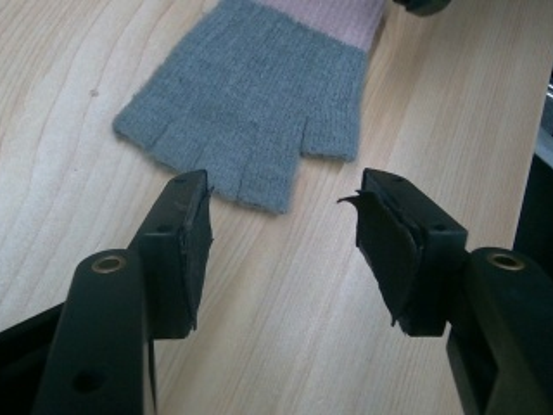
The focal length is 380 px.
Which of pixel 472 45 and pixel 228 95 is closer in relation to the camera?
pixel 228 95

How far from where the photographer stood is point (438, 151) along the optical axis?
214 millimetres

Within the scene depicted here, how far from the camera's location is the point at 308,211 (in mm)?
188

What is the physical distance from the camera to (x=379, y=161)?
8.04 inches

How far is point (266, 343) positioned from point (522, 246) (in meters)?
0.16

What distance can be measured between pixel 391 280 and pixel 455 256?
0.67 inches

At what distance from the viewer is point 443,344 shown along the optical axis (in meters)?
0.18

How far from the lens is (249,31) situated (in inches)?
8.17

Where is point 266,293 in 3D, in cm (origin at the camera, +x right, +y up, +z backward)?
(-0.5, -4.0, -17.4)

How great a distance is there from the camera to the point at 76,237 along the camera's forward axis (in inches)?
6.41

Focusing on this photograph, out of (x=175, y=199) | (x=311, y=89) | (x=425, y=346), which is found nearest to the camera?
(x=175, y=199)

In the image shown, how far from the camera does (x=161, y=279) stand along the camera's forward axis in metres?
0.08

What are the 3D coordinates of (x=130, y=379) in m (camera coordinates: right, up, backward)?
(-0.020, -0.023, -0.050)

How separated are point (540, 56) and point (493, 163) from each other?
9.1 centimetres

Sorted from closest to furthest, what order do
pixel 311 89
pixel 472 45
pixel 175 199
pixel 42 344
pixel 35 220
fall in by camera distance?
pixel 42 344 < pixel 175 199 < pixel 35 220 < pixel 311 89 < pixel 472 45

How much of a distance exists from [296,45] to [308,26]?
17 mm

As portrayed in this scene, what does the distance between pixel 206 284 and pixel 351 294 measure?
6.9 cm

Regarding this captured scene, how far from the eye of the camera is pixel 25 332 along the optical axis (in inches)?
2.60

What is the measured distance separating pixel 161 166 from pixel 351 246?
0.332 feet

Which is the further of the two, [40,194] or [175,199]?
[40,194]

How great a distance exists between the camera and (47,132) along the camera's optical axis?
17.2cm

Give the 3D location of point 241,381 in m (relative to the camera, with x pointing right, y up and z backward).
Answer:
(-0.016, -0.076, -0.162)

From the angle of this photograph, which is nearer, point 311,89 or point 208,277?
point 208,277
